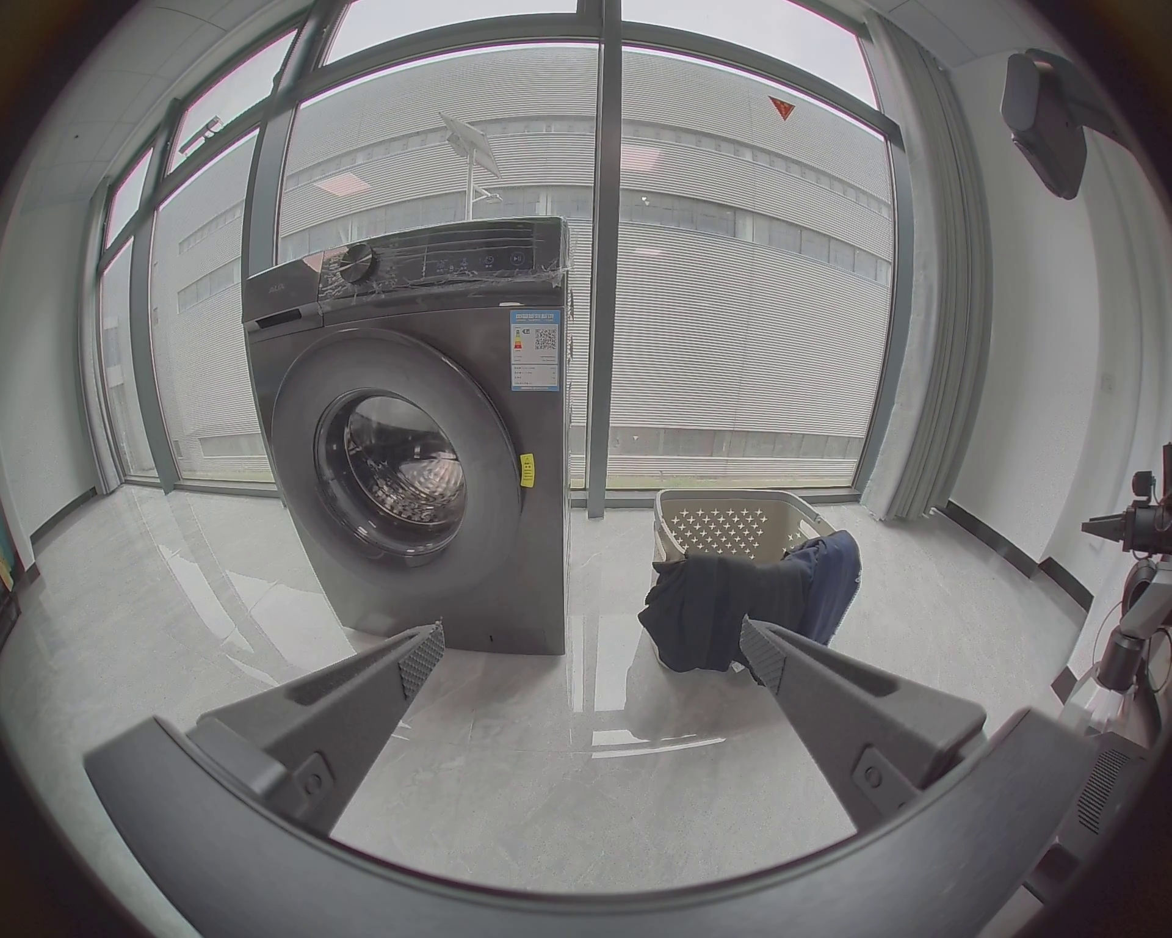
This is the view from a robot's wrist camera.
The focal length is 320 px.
A grasp on the blue-and-white label at (535, 330) requires a jaw opening of about 6.3 cm.
Based on the photo, the length of the blue-and-white label at (535, 330) is estimated at 10.8 cm.
Relative to the camera, the laundry basket at (742, 523) sits at a depth of 74.6 cm.
